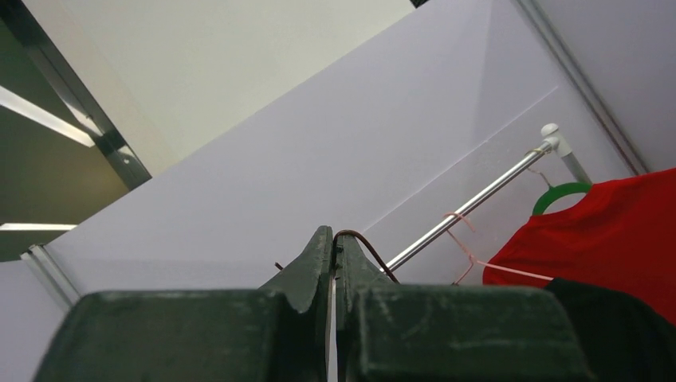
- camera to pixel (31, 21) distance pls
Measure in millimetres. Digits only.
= 758
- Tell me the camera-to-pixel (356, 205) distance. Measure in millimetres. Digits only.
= 766
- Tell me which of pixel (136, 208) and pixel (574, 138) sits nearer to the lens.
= pixel (136, 208)
